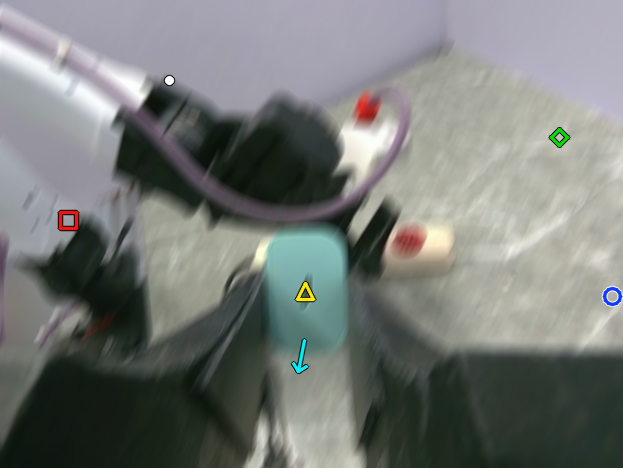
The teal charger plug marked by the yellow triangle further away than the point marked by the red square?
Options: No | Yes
No
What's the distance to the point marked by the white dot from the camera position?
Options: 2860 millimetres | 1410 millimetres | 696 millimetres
696 millimetres
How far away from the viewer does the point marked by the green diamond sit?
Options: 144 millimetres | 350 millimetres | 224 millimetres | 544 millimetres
544 millimetres
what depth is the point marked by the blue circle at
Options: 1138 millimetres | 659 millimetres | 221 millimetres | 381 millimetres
381 millimetres
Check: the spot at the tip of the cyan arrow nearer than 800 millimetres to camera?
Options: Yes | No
Yes
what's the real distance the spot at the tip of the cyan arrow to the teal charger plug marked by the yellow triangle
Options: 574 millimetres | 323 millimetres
323 millimetres
